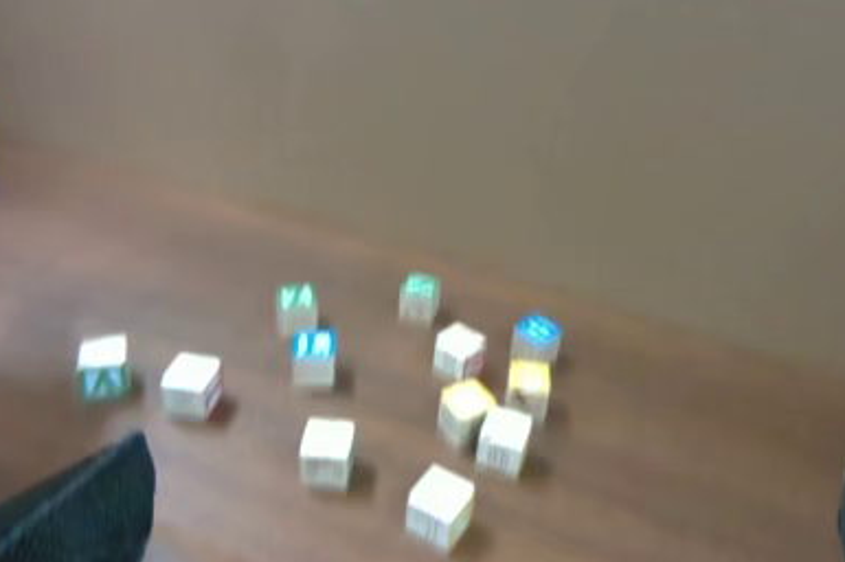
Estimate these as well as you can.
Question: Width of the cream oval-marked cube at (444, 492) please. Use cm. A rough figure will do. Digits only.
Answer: 4

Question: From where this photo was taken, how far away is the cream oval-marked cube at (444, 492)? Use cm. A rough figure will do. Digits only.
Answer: 42

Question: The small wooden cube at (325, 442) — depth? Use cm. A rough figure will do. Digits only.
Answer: 45

